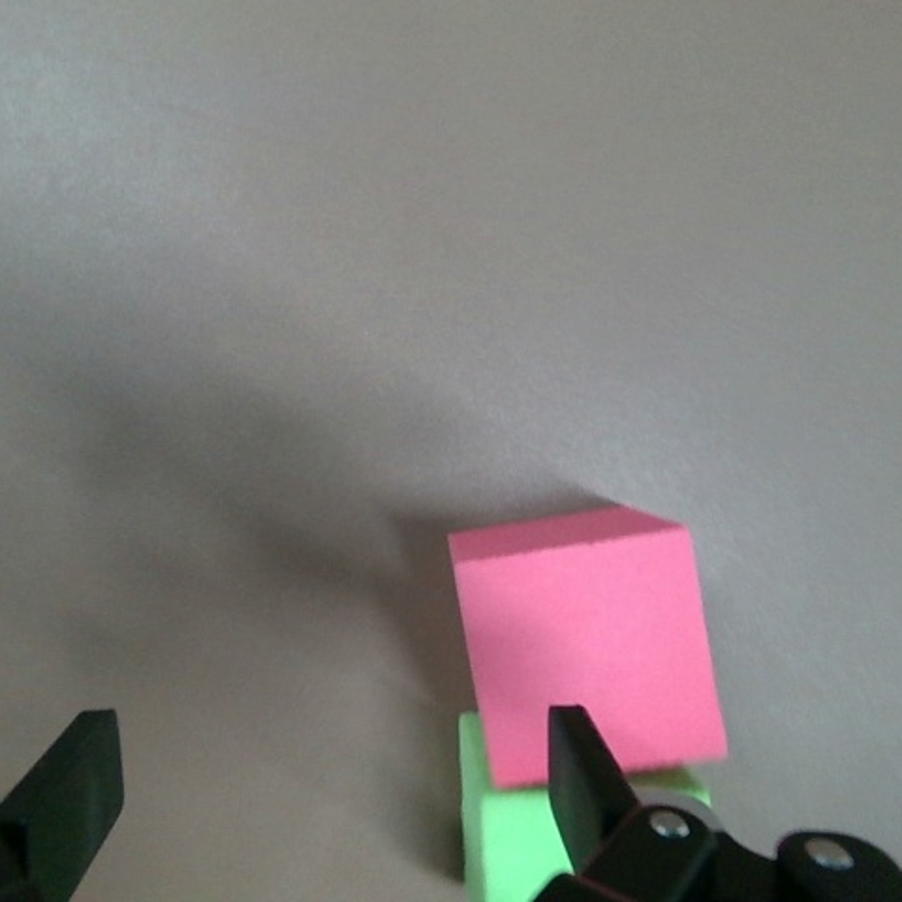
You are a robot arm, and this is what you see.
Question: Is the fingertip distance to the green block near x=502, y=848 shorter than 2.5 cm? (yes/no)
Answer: no

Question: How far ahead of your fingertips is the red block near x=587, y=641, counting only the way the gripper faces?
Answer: The red block near x=587, y=641 is 2.5 cm ahead.

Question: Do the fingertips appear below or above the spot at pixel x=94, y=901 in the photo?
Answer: In the photo, the fingertips are above the spot at pixel x=94, y=901.

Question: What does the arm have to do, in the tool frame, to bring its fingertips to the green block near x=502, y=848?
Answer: You'd move 4.1 cm to the right, 4.1 cm down and 1.2 cm forward.

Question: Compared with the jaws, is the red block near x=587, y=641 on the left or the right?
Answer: Easy: right.

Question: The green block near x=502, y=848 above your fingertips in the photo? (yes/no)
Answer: No.

